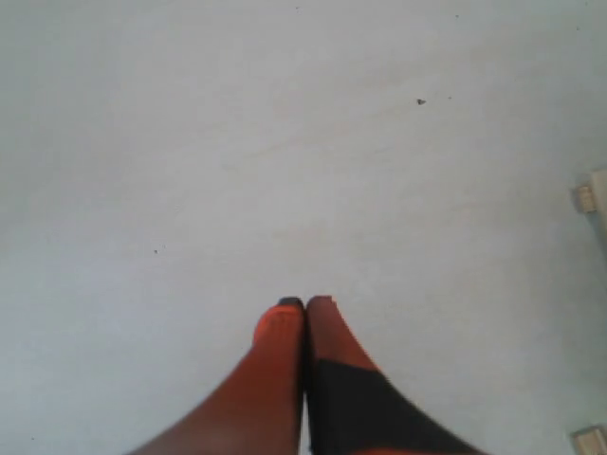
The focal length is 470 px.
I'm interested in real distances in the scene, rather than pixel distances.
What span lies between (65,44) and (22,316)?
20.1 cm

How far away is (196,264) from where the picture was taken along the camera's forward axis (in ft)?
1.080

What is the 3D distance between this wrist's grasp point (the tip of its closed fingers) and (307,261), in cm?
20.8

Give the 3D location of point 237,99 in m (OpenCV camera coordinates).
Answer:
(-0.048, -0.080, 0.346)

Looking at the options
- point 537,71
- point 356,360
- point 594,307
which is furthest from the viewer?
point 537,71

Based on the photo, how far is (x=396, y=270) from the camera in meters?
0.325

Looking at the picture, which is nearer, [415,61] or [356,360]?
[356,360]

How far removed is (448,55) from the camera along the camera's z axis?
0.347m

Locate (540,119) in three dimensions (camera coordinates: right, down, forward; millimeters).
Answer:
(171, -62, 338)

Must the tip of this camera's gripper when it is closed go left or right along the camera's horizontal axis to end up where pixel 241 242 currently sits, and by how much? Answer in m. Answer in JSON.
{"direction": "left", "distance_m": 0.045}

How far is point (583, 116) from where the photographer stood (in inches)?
13.32

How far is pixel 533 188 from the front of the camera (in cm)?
33.1

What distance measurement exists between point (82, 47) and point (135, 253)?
161 millimetres

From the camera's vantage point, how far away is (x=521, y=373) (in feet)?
1.028

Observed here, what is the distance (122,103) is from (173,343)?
0.177m

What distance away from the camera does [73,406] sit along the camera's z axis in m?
0.318

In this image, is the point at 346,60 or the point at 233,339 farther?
the point at 346,60

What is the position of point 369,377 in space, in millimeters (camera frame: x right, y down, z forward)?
(12, 29, 80)

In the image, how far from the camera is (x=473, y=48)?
1.140ft

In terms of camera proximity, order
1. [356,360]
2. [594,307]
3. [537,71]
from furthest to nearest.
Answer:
[537,71]
[594,307]
[356,360]

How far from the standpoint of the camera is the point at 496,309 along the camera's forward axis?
1.049ft

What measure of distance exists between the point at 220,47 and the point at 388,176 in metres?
0.158

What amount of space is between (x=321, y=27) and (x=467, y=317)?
23.4cm

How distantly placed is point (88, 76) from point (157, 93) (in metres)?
0.054

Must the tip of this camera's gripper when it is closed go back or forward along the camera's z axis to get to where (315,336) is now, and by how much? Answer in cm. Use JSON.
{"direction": "back", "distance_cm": 2.5}

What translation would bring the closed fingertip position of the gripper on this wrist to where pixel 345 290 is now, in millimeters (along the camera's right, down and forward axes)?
(29, 27, 204)

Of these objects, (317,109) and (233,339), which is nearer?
(233,339)
